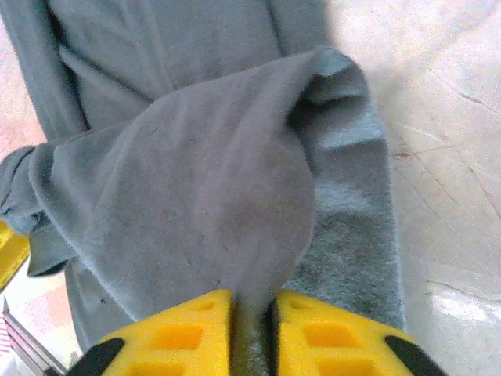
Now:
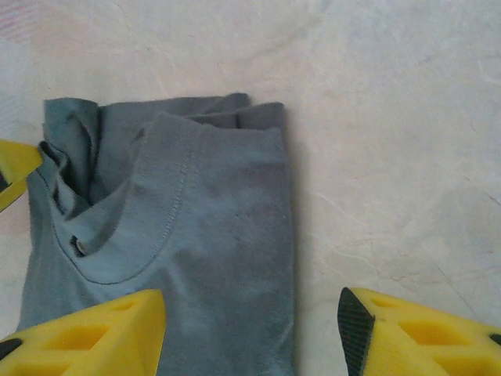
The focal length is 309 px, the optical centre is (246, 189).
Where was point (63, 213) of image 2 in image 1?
out of view
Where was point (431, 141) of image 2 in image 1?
out of view
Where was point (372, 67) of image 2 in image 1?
out of view
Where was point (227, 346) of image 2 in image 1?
out of view
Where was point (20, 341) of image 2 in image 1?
on the gripper
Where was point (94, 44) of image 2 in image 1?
out of view
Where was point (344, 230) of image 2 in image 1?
out of view
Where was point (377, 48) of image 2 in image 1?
out of view
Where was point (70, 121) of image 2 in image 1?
out of view
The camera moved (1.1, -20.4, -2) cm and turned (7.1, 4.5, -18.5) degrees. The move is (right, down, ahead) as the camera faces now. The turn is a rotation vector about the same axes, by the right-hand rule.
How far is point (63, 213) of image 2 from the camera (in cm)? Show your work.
Same point in image 1: out of view, so can't triangulate
Depth by eye ≈ 21.4 cm
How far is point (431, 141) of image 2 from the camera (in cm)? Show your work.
Same point in image 1: out of view, so can't triangulate
Depth by eye ≈ 11.8 cm
